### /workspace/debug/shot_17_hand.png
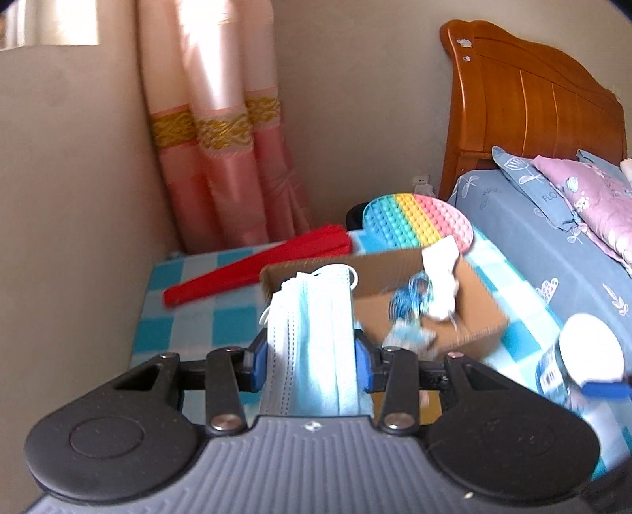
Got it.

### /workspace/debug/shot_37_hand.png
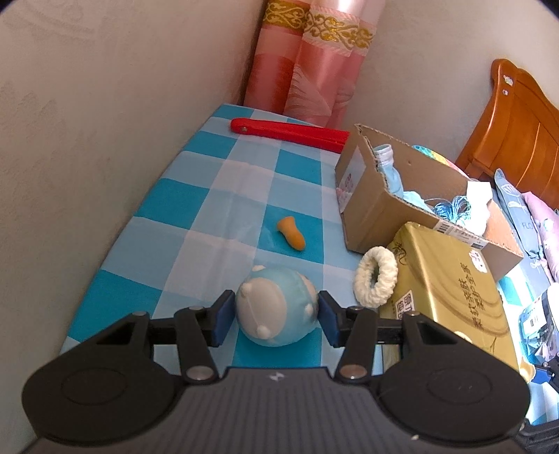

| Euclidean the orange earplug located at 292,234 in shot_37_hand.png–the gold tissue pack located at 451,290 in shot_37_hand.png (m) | 0.129 |
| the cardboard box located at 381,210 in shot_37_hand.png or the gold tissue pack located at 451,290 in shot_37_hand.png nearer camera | gold tissue pack |
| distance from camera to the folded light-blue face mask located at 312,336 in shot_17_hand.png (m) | 0.132 |
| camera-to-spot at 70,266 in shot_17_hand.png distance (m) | 0.212 |
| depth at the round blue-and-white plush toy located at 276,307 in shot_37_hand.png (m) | 0.126 |
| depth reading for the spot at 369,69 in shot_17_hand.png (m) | 0.870 |
